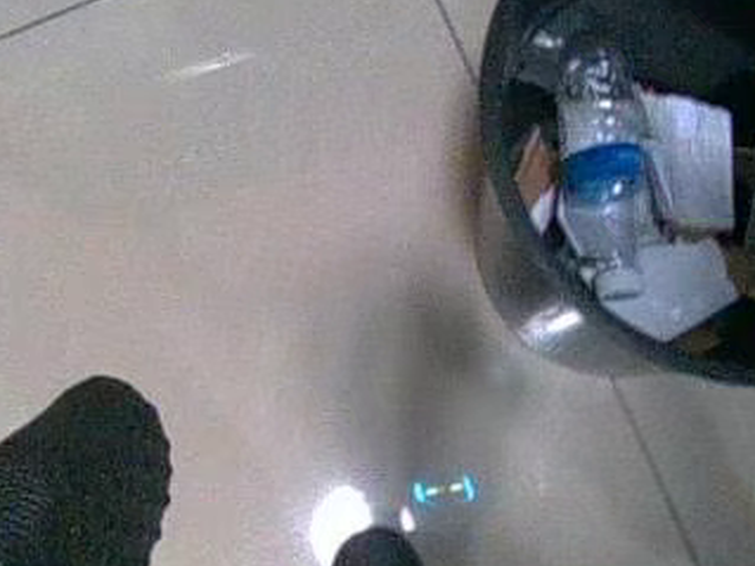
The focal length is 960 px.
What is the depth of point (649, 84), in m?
0.62
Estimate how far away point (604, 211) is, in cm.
57.2
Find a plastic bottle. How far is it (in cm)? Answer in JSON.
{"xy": [607, 195], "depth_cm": 57.0}
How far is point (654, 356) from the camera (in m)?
0.42
